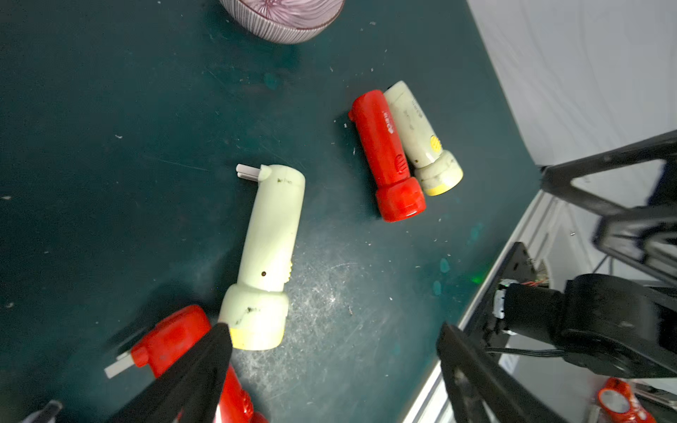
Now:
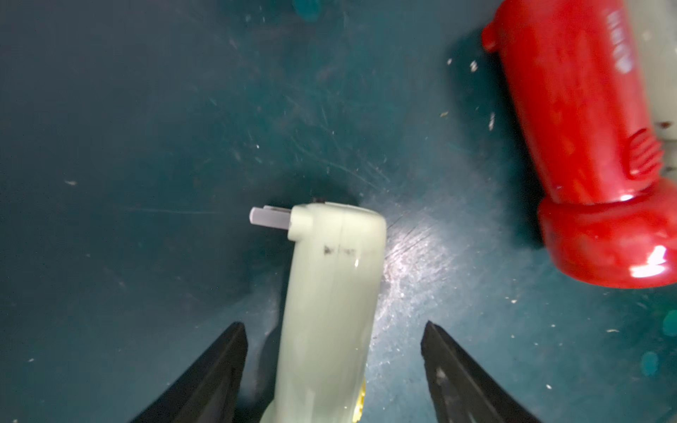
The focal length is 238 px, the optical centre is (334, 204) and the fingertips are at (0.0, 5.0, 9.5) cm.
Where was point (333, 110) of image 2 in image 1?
[280, 131]
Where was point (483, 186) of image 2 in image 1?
[352, 180]
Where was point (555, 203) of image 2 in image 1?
[379, 186]
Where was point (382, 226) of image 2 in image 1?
[304, 179]
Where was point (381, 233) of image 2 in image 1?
[303, 180]
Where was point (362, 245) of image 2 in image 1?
[295, 181]
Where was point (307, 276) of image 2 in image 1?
[267, 193]
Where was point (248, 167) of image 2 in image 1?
[231, 149]
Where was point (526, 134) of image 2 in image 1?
[366, 156]
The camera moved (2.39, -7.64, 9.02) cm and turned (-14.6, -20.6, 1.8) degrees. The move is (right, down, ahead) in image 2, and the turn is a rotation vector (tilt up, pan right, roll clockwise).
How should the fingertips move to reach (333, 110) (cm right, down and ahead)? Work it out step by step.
Same point in image 1: (280, 131)
Lens distortion: small, but non-square pixels can throw off triangulation
Depth by eye ≈ 10.9 cm
Right of the camera ≈ 0.0 cm
Down from the camera ≈ -4.0 cm
From the fingertips = (right, down, depth) − fingertips = (0.0, -4.0, 10.9) − (0.0, 5.0, 9.5) = (0.0, -9.0, 1.4) cm
Between the fingers? no
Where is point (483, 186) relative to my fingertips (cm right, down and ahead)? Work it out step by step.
Same point in image 1: (352, 180)
Lens distortion: small
Without the rotation = (352, 180) rotated by (14.6, 20.6, -1.8) degrees = (448, 107)
Shift in y = 107 − 186 = -79 px
Pixels from centre = 107 − 204 = -97 px
Depth = (focal length × move down − pixels from centre × move ahead) ÷ shift = (238 × (-7.64) − (-97) × 9.02) ÷ (-79) = (-1818.32 − (-874.94)) ÷ (-79) = -943.38 ÷ (-79) = 11.9 cm
Right of the camera = (x − centre x) × depth ÷ focal length = (483 − 334) × 11.9 ÷ 238 = 7.5 cm
Down from the camera = (y − centre y) × depth ÷ focal length = (186 − 204) × 11.9 ÷ 238 = -0.9 cm
From the fingertips = (right, down, depth) − fingertips = (7.5, -0.9, 11.9) − (0.0, 5.0, 9.5) = (7.5, -5.9, 2.4) cm
Between the fingers? no
